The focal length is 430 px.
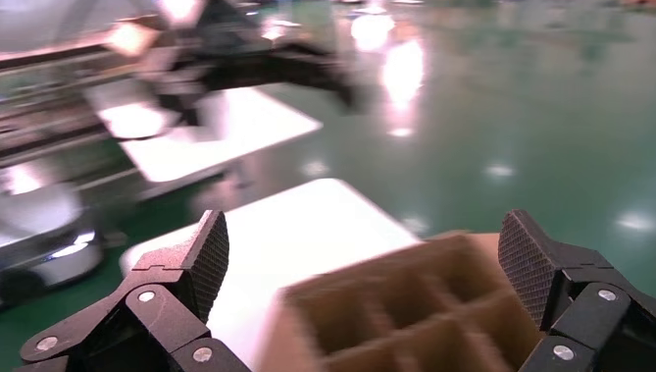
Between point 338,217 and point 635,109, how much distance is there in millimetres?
2684

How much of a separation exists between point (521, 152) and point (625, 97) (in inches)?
46.85

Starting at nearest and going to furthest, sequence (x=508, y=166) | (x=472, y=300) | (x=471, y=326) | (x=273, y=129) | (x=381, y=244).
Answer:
(x=471, y=326) < (x=472, y=300) < (x=381, y=244) < (x=273, y=129) < (x=508, y=166)

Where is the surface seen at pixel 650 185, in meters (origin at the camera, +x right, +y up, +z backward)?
(1.583, 0.005, -2.055)

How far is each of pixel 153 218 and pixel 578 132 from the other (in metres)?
2.465

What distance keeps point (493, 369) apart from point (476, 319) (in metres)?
0.068

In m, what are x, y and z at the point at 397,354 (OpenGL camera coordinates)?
(0.070, -0.170, -0.423)

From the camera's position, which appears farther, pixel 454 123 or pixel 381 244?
pixel 454 123

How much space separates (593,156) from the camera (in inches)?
91.21

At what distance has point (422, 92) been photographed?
3.259 m

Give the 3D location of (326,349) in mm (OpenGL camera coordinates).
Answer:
(-2, -208, -535)

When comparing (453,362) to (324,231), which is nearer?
(453,362)

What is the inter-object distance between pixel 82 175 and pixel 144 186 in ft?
1.434

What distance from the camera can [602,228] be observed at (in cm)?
181.9

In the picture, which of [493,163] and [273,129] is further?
[493,163]

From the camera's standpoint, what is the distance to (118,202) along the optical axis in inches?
88.97

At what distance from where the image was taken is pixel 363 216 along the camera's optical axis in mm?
1062

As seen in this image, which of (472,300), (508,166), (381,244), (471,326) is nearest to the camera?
(471,326)

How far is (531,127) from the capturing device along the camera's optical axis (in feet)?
8.708

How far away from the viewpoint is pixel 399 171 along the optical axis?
2.323 m

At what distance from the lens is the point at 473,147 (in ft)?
8.137

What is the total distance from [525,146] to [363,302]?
2280 mm

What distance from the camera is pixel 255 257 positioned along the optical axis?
948 mm
